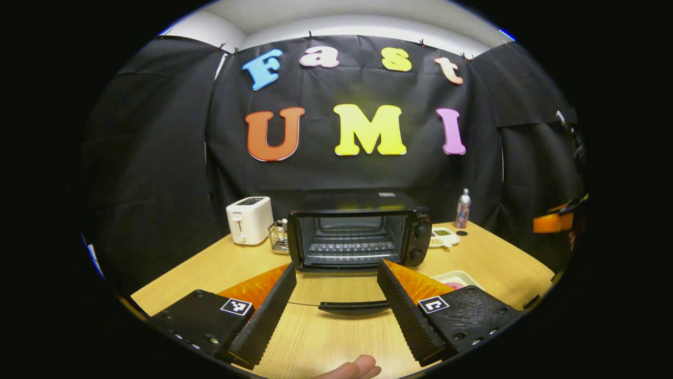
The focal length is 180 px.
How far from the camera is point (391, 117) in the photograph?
73.6 centimetres

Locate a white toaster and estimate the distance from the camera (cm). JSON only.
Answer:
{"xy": [250, 220], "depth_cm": 50.5}

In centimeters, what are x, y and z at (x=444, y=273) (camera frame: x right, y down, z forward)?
(25.5, 22.5, 30.3)

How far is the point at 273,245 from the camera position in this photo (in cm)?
48.7

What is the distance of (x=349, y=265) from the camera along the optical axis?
37.2 cm

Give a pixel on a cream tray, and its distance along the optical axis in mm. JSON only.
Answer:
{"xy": [452, 276], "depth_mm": 291}

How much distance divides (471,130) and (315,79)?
88.0cm

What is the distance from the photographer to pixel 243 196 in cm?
78.2

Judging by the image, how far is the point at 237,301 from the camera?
2.50 inches

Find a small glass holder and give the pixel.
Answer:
(278, 236)

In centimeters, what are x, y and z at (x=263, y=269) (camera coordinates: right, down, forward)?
(-19.6, 24.3, 38.9)

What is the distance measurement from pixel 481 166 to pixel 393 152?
529 mm

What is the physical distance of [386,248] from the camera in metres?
0.42

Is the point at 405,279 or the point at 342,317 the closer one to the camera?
the point at 405,279

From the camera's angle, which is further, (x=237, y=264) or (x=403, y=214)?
(x=237, y=264)

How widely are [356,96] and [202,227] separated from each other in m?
1.08

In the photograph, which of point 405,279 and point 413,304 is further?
point 405,279

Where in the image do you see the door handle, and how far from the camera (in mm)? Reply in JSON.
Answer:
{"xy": [353, 305], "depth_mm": 231}

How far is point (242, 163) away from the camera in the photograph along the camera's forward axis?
0.76 m

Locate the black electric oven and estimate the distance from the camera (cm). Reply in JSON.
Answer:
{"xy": [360, 236], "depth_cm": 51.0}

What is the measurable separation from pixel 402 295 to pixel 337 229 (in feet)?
1.62

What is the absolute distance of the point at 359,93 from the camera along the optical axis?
0.73m
